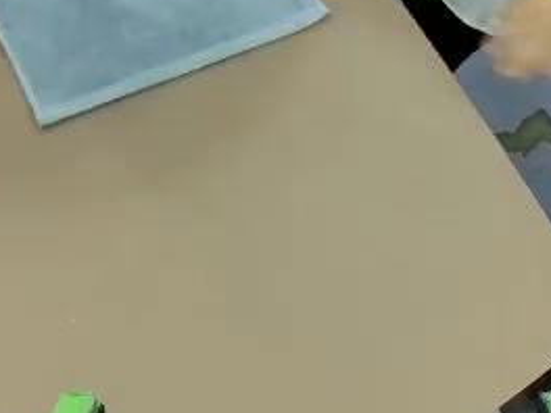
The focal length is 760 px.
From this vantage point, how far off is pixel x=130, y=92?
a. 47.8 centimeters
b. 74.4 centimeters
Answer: b. 74.4 centimeters
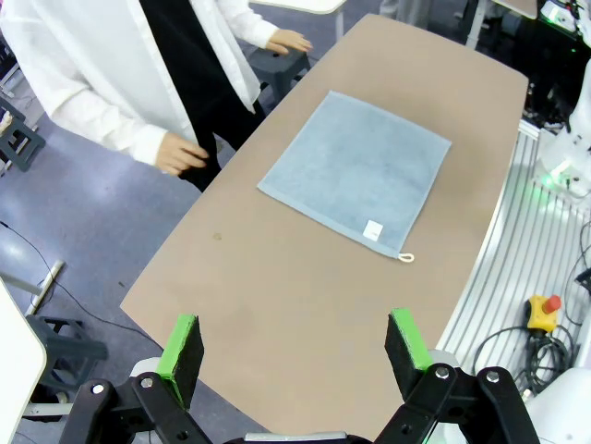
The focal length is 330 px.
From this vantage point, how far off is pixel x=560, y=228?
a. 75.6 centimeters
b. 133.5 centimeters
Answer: a. 75.6 centimeters
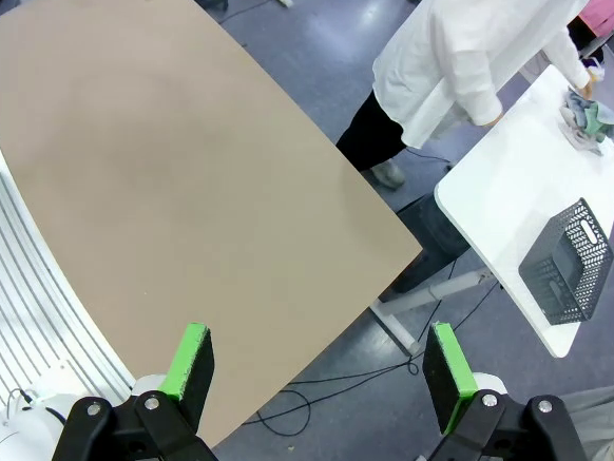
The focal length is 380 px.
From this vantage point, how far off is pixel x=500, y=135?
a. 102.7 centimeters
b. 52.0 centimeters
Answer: a. 102.7 centimeters
